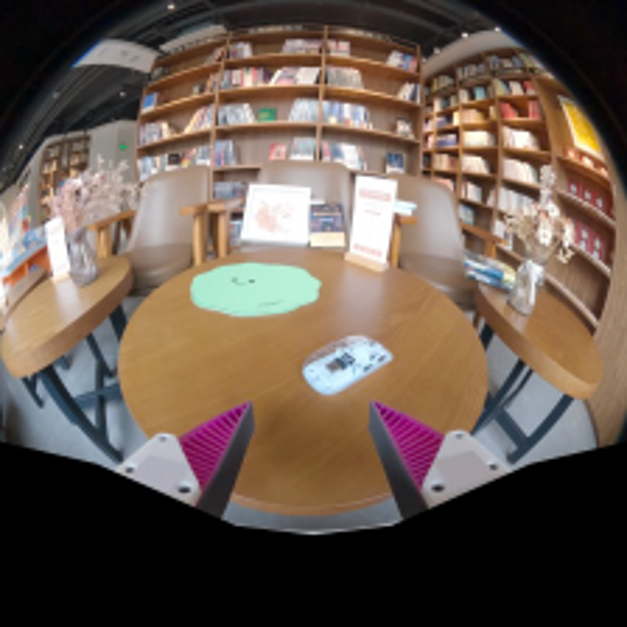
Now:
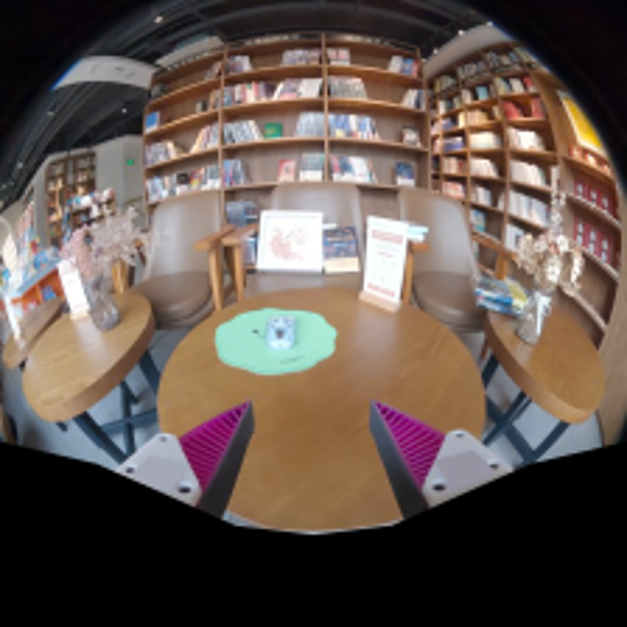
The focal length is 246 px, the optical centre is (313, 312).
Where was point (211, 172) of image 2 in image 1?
[202, 152]
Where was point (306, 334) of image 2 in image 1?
[288, 283]
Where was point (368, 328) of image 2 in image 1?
[354, 283]
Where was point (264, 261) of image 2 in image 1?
[249, 232]
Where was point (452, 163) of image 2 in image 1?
[443, 160]
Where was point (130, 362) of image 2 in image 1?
[101, 314]
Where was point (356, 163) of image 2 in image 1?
[348, 150]
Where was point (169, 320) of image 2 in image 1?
[148, 286]
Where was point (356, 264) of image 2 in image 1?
[342, 239]
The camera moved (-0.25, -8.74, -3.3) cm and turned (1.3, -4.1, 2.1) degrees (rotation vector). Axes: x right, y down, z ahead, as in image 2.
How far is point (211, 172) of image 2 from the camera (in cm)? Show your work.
Match in image 1: (202, 152)
Lens distortion: too large to triangulate
Depth by eye ≈ 176.8 cm
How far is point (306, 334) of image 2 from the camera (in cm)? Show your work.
Match in image 1: (288, 283)
Lens distortion: small
Corrected for the turn = (288, 283) rotated by (-1.3, 4.1, -2.1) degrees = (305, 289)
Parallax in y = 289 - 334 = -45 px
Pixels from centre = 289 - 312 = -23 px
Depth = (focal length · move down - pixels from centre · move ahead) / parallax = (246 · (-8.74) - (-23) · (-3.3)) / (-45) = (-2150.04 - 75.9) / (-45) = -2225.94 / (-45) = 49.5 cm
